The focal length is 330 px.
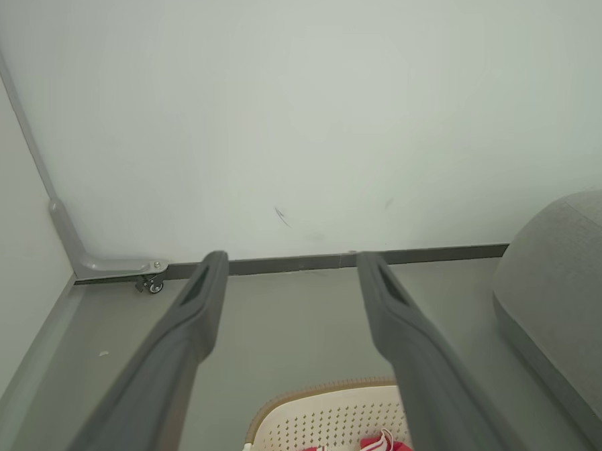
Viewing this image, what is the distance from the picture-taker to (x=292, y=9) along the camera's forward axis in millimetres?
597

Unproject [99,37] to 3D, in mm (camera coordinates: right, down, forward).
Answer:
(-362, -340, 582)

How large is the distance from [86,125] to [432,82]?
0.71 metres

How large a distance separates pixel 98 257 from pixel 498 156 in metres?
1.01

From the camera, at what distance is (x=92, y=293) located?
78.9cm

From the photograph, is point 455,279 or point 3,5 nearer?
point 3,5

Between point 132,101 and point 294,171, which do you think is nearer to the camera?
point 132,101

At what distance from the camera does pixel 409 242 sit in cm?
89.7

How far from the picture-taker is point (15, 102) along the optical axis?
0.60m

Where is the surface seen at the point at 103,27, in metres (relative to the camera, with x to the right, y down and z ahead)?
(-0.351, -0.353, 0.576)

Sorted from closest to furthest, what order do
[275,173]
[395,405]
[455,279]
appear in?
[395,405], [275,173], [455,279]

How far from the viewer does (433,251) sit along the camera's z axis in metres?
0.93

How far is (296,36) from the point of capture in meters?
0.62

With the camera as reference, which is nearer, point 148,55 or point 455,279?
point 148,55

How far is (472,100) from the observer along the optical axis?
28.19 inches

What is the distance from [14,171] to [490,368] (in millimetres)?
1001

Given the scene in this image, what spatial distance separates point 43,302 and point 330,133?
26.55 inches

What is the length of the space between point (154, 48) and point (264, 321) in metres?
0.59

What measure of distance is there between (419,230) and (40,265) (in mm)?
876

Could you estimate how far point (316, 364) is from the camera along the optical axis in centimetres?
64.9

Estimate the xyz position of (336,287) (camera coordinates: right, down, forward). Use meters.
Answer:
(0.093, 0.161, 0.845)

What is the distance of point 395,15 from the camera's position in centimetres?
61.9

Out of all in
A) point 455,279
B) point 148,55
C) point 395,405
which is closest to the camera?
point 395,405
